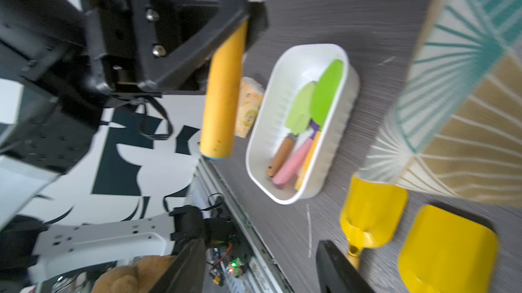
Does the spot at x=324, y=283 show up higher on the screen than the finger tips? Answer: no
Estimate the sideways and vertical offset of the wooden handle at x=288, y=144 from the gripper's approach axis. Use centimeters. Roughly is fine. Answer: right 4 cm, down 11 cm
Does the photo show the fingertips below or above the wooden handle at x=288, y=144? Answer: below
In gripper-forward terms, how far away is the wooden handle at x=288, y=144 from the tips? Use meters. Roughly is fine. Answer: 0.29 m
